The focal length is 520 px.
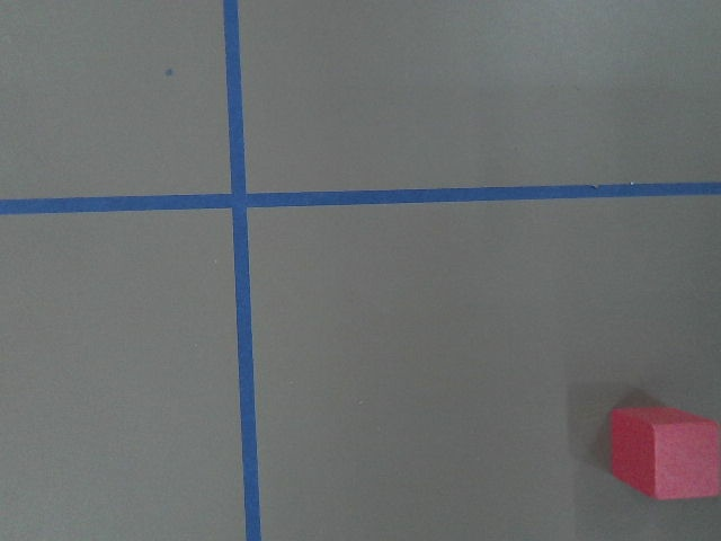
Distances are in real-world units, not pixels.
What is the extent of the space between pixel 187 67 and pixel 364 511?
1.109 feet

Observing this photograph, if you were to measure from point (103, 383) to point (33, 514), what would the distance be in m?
0.096

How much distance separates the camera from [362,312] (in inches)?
14.83

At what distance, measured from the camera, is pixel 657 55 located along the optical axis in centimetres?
41.1

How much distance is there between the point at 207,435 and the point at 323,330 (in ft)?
0.351

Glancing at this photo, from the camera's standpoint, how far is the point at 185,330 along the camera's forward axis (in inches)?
14.23

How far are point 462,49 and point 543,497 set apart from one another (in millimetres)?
340

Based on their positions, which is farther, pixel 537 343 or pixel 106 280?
pixel 537 343

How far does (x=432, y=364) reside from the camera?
1.252 feet

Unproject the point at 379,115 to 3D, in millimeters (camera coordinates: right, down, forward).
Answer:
(14, -115, 382)

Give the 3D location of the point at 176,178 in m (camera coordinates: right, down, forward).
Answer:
(-0.128, -0.065, 0.364)

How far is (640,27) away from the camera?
1.345 feet

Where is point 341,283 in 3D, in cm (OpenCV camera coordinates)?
(-1.3, 0.8, 37.5)

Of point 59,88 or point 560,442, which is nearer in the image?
point 59,88

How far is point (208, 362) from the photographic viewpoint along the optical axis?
363mm

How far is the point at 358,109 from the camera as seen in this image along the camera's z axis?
381 mm

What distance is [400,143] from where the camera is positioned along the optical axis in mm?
384

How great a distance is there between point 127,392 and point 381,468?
18.4cm

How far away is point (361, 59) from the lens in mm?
382

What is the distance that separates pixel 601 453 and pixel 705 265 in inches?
6.67

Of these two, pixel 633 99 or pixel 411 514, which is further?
pixel 633 99
